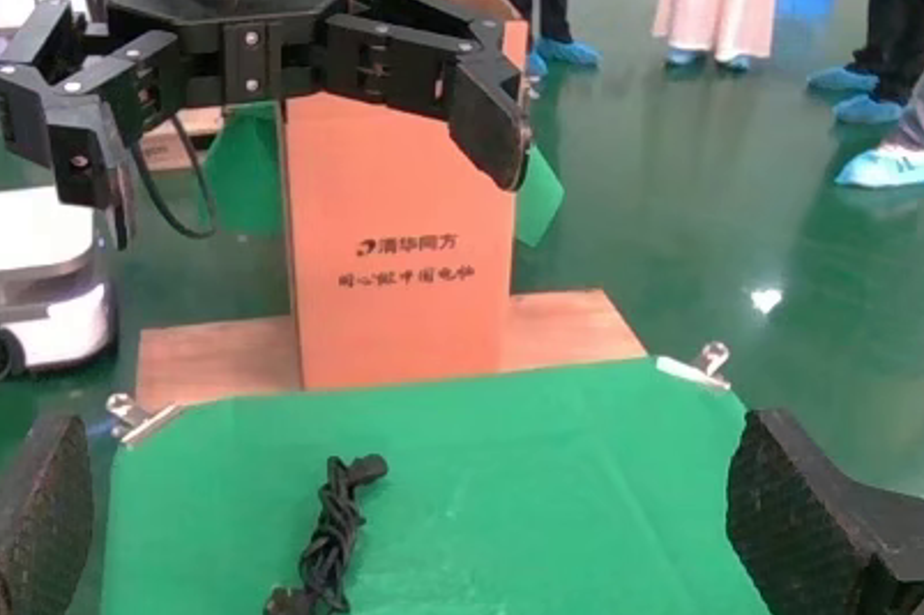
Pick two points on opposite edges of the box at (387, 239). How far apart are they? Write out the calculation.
Real span ~ 41.8 cm
Edges: (289, 243), (512, 234)
Span in the image = sqrt((512 - 289)**2 + (243 - 234)**2) = 223 px
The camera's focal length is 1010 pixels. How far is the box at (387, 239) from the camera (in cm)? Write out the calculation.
Depth = focal length * real span / span in the image = 1010 * 41.8 / 223 = 189.3 cm
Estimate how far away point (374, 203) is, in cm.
180.5
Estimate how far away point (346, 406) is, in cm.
99.7
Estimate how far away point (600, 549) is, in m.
0.81
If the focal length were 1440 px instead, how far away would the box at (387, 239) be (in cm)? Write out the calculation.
Depth = focal length * real span / span in the image = 1440 * 41.8 / 223 = 269.9 cm
